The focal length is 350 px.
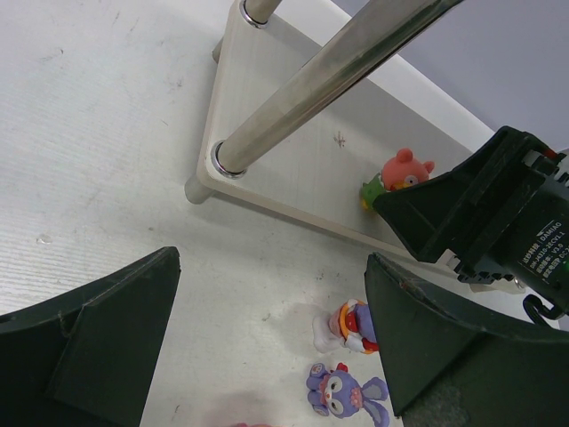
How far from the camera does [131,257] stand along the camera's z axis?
0.262 m

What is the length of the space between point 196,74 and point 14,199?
197 mm

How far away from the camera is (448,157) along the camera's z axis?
0.469m

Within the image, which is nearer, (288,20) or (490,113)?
(288,20)

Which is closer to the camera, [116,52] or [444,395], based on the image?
[444,395]

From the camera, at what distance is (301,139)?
0.312 m

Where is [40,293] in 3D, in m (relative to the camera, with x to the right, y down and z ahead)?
(-0.157, 0.049, 0.224)

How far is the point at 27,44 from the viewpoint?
0.856 ft

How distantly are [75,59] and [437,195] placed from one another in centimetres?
30.2

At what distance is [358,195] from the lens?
1.103ft

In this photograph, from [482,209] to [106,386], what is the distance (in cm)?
23.1

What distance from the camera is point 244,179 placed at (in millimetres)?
262

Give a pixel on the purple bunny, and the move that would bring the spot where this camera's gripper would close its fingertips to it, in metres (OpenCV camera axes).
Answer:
(342,391), offset (0.054, 0.124, 0.132)

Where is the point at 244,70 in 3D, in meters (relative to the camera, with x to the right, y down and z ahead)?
(-0.032, -0.123, 0.293)

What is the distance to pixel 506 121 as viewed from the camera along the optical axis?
0.745 metres

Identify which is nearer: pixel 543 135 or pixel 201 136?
pixel 201 136

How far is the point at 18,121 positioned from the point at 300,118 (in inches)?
8.03

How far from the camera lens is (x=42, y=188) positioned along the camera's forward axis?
24.1 cm
